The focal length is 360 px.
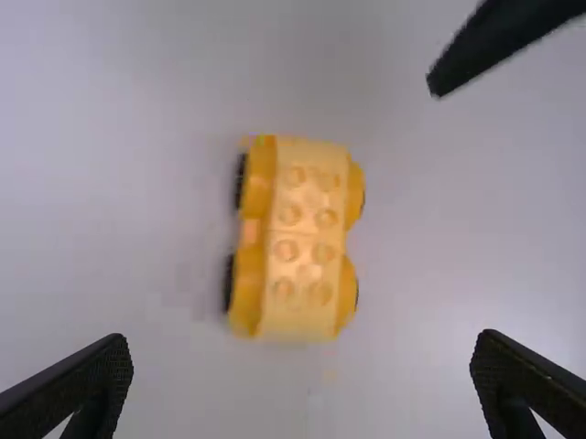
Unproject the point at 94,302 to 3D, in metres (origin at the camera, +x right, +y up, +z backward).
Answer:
(-0.093, -0.036, -0.160)

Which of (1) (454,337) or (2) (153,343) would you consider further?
(1) (454,337)

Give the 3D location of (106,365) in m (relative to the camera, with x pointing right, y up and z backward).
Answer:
(-0.046, -0.034, -0.084)

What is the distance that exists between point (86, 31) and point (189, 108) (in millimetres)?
59

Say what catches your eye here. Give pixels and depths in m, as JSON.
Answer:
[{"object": "studded car", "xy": [302, 238], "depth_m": 0.146}]

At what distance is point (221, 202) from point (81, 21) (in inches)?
4.27

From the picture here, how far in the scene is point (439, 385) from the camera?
0.660ft

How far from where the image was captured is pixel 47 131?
16.1 cm

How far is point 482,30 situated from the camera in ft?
0.31

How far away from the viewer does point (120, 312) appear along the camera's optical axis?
16.2cm

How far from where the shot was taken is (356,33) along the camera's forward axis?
20.8cm

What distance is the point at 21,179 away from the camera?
0.16 m

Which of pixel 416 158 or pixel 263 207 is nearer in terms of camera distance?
pixel 263 207

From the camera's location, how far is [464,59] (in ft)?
0.31

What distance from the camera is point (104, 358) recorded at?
0.08 meters

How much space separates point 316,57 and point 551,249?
0.19 metres

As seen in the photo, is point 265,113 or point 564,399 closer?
point 564,399

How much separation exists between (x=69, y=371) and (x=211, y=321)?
0.337 feet
